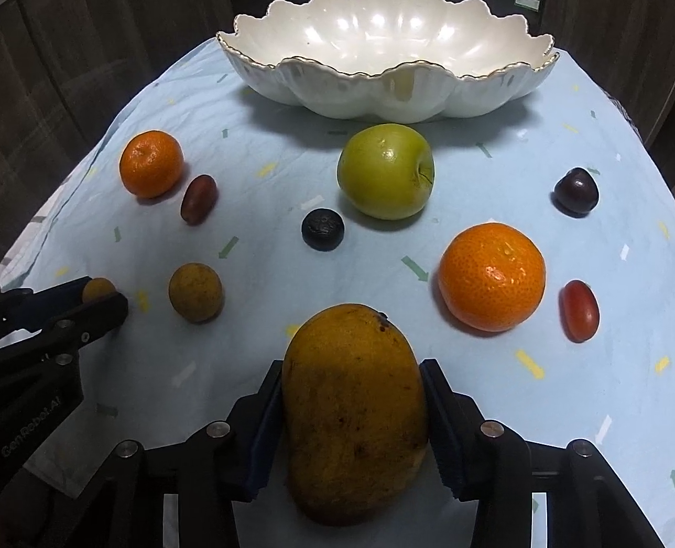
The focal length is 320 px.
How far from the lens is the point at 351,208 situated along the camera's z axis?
17.0 cm

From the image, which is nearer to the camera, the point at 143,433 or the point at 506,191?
the point at 143,433

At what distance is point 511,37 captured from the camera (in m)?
0.215

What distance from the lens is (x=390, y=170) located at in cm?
13.3

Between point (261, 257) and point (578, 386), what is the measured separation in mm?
163

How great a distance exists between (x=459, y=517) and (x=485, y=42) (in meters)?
0.380

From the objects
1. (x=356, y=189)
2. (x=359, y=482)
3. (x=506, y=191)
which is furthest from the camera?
(x=506, y=191)

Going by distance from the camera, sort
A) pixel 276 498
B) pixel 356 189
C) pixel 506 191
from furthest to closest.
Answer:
pixel 506 191 > pixel 356 189 > pixel 276 498

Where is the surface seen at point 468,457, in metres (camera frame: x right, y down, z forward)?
(0.031, 0.044, 0.064)

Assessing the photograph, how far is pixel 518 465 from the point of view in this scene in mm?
56

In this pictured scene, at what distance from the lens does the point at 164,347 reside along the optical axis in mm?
136

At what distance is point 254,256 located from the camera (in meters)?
0.159

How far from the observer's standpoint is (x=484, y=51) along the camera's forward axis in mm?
244

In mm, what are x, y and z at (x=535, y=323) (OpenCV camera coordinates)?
(90, 22, 125)

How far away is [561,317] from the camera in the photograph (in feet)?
0.408

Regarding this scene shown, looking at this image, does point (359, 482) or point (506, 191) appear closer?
point (359, 482)

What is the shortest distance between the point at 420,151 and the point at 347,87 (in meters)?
0.058

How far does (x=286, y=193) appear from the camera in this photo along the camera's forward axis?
0.595ft

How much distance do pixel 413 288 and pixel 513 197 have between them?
9.0 cm

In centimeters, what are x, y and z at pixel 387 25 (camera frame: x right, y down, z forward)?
(5.3, -28.6, 28.5)

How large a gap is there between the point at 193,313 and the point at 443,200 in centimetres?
14.0

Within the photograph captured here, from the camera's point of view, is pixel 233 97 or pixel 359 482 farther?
pixel 233 97

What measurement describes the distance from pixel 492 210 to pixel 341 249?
0.285ft
